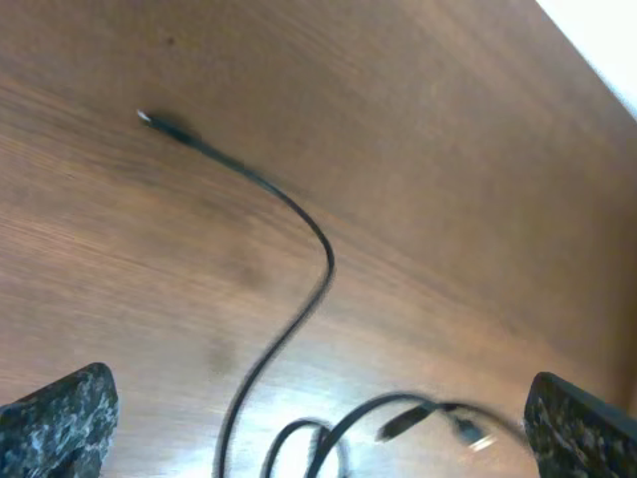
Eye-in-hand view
Prompt: Guess how far the spot at pixel <327, 384> is from the lens. Answer in cm. A rough figure will do.
Response: About 45 cm from the camera.

Prompt: Measure the spot at pixel <327, 384> to the spot at pixel <17, 25>, straight line. Answer in cm. A rough figure will do.
Response: ~40 cm

Prompt: How far away from the viewer does the spot at pixel <398, 68> sit, in cm? A rough figure will do.
Response: It's 46 cm away.

Prompt: Which lies at a shorter distance from the camera: the spot at pixel <209, 270> or the spot at pixel <17, 25>?
Response: The spot at pixel <17, 25> sits closer.

Prompt: How far back is the spot at pixel <427, 140> relative to the spot at pixel <64, 339>, as seen by the camera, in cm? A rough figure will do.
Response: by 16 cm

Prompt: How far from the spot at pixel <64, 339> is the spot at pixel <209, 270>, in cm? A rough figure will do.
Response: They're about 12 cm apart.

Prompt: Give me the direct distance from the spot at pixel <427, 140> to the spot at pixel <398, 68>. Answer in cm. A rough figure will do.
Response: Roughly 9 cm in a straight line.

